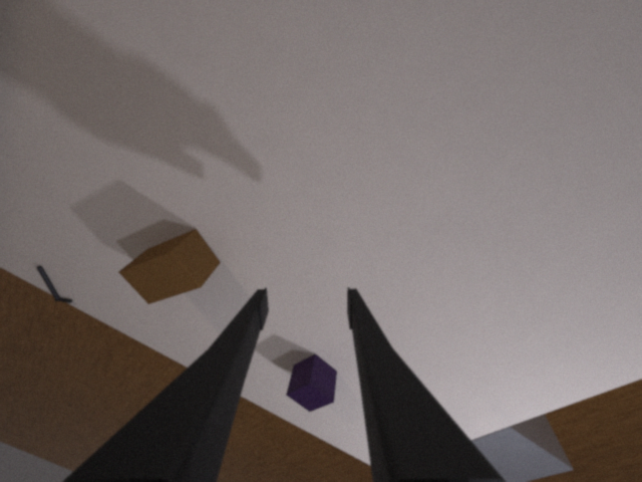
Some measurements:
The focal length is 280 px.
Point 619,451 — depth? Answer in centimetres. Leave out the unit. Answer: 155.5
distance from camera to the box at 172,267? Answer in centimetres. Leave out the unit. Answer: 29.4
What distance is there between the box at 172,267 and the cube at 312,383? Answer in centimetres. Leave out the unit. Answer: 23.1
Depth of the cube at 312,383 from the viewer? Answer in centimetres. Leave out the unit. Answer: 37.3
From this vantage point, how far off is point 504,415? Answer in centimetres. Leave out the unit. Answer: 42.0
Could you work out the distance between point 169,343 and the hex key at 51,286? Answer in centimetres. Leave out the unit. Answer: 18.5
